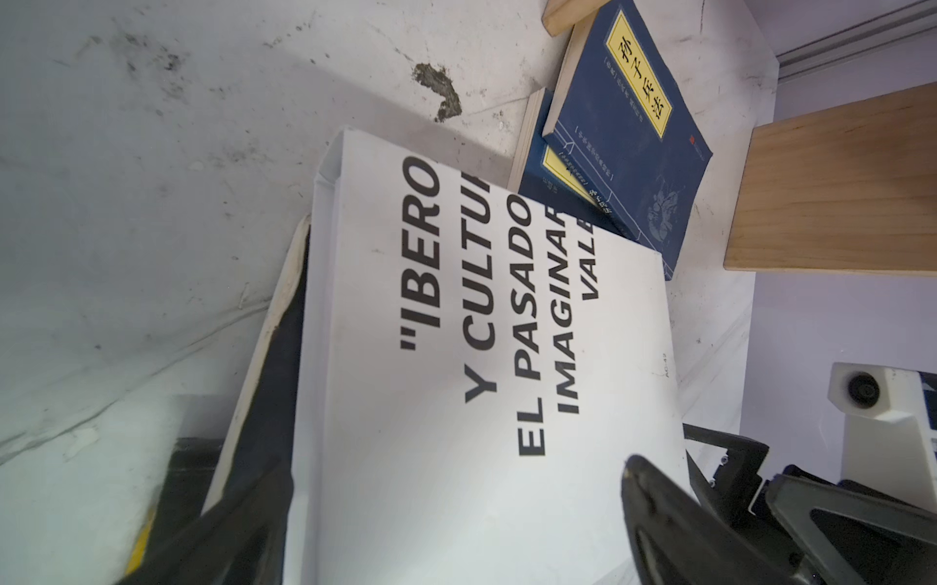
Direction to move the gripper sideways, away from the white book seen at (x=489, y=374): left.
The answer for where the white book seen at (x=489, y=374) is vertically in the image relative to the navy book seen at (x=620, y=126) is down.
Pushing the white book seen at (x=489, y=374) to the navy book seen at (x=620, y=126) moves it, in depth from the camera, farther
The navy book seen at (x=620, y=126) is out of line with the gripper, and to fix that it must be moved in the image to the left.
